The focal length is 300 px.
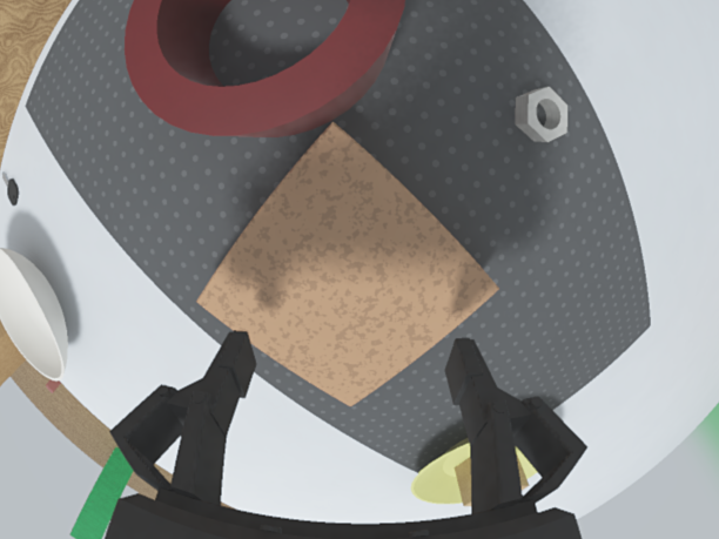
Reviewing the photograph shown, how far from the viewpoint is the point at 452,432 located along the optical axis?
0.733 feet

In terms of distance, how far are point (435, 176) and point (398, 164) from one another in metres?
0.019

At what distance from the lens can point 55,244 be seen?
0.492ft

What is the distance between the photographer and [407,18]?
0.348 feet

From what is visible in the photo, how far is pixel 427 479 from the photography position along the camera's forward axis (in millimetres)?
237

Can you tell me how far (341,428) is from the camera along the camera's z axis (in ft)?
0.710

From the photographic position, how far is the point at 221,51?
4.35 inches

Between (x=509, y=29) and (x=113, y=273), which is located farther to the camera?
(x=113, y=273)

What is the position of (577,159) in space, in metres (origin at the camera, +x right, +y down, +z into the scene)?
(0.128, -0.065, 0.132)

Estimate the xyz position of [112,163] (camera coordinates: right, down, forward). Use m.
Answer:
(-0.154, -0.066, 0.130)

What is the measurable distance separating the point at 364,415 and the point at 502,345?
0.377 ft

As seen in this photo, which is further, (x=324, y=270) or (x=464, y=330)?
(x=464, y=330)

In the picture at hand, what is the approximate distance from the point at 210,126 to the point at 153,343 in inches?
7.14

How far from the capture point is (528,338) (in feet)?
0.598

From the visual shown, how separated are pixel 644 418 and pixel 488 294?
46.5cm

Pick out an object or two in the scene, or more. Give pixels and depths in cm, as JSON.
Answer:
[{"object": "bowl", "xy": [33, 315], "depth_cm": 17.4}, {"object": "nut", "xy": [551, 112], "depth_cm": 11.8}, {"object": "box", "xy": [344, 274], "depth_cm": 13.4}]

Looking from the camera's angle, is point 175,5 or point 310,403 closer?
point 175,5

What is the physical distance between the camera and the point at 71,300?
171 mm
